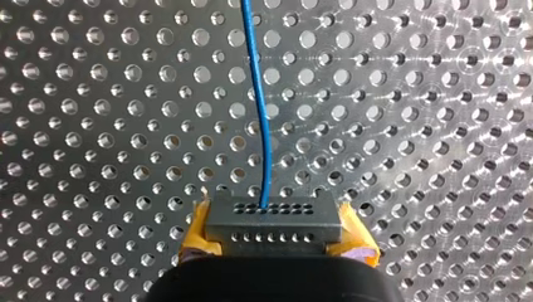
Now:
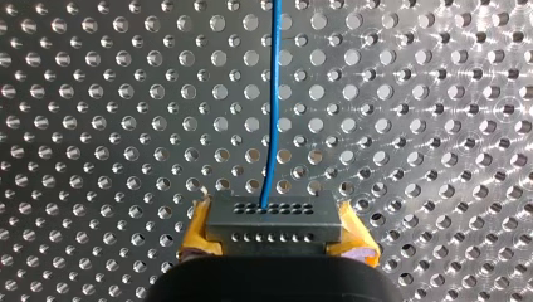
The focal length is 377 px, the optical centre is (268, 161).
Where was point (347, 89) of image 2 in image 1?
[338, 74]
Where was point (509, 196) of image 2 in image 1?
[498, 186]
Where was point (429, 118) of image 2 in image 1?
[421, 106]
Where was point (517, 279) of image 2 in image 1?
[501, 267]
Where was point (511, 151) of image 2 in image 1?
[502, 140]
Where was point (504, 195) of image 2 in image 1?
[493, 185]
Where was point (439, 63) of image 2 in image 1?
[433, 48]
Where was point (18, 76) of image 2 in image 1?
out of view
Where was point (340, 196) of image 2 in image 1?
[328, 187]
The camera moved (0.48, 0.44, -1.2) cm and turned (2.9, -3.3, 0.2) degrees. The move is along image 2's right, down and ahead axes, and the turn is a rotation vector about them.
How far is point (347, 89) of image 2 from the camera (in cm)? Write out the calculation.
Match in image 1: (338, 74)
Lens distortion: small
Corrected for the turn = (338, 74) rotated by (-2.9, 3.3, -0.2) degrees = (360, 93)
Parallax in x = 360 - 347 = 13 px
Pixels from centre = 360 - 268 = 92 px
Depth = (focal length * move right - pixels from centre * move ahead) / parallax = (377 * 0.48 - 92 * (-1.2)) / 13 = (180.96 - (-110.4)) / 13 = 291.36 / 13 = 22.4 cm
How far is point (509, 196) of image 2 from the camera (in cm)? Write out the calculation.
Match in image 1: (498, 186)
Lens distortion: small
Corrected for the turn = (498, 186) rotated by (-2.9, 3.3, -0.2) degrees = (530, 206)
Parallax in x = 530 - 509 = 21 px
Pixels from centre = 530 - 268 = 262 px
Depth = (focal length * move right - pixels from centre * move ahead) / parallax = (377 * 0.48 - 262 * (-1.2)) / 21 = (180.96 - (-314.4)) / 21 = 495.36 / 21 = 23.6 cm
